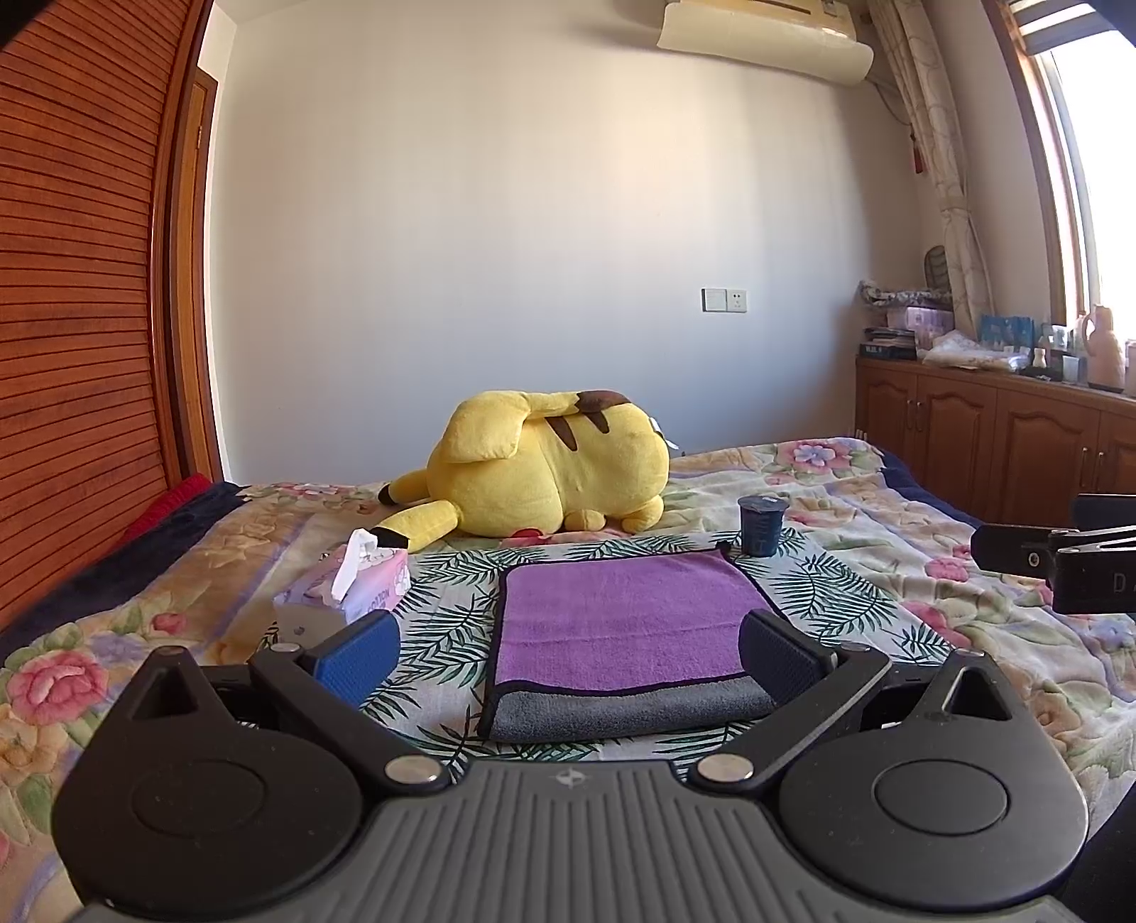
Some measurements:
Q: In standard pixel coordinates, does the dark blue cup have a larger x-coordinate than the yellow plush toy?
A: yes
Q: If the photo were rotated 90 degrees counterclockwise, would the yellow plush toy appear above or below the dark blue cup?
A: below
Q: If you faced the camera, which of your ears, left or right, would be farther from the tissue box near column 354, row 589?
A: left
